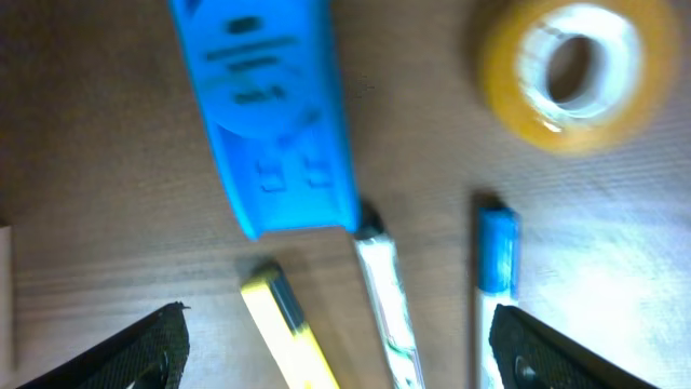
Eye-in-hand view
Splitting the picture with one vertical line so the blue marker @ column 496, row 282 and the highlighter @ column 287, row 331 land on different sides, which side gets the blue marker @ column 496, row 282: left or right?

Right

I want to add a text label beside the blue marker @ column 496, row 282 on its side away from the gripper. Should it go to the right or left of the blue marker @ column 496, row 282?

Right

